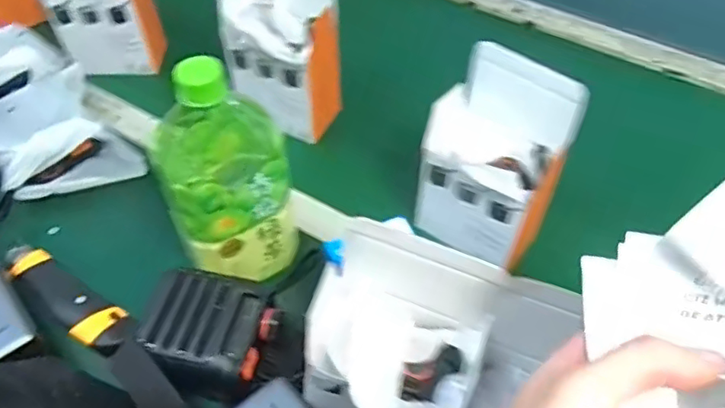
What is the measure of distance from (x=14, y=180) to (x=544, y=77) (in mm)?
479

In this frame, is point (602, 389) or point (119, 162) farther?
point (119, 162)

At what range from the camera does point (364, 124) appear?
752 millimetres

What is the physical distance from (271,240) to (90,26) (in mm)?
361

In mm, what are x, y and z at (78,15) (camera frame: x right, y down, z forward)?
(-309, -205, 660)

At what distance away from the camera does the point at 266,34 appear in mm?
566

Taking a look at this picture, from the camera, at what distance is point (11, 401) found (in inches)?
16.75

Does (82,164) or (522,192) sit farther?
(82,164)

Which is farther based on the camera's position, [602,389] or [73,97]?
[73,97]

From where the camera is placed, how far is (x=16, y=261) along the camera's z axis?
54.1 cm

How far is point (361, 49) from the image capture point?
77.1cm

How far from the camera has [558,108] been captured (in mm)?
463

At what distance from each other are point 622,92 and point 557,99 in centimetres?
36.2

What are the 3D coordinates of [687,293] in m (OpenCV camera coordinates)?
(0.129, 0.036, 0.241)

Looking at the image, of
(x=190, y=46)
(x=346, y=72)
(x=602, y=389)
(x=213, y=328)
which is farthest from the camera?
(x=190, y=46)

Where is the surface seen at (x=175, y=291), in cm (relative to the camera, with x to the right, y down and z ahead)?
(-14.8, 6.9, 47.8)

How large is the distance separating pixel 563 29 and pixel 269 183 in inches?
19.90

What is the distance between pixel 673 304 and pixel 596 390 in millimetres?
55

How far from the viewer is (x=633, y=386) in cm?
21.3

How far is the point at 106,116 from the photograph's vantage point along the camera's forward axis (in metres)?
0.66

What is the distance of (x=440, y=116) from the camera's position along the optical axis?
50.7 centimetres

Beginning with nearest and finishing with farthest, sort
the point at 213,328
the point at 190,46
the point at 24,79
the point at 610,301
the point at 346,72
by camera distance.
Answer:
the point at 610,301 → the point at 213,328 → the point at 24,79 → the point at 346,72 → the point at 190,46

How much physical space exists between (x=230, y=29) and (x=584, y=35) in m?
0.45
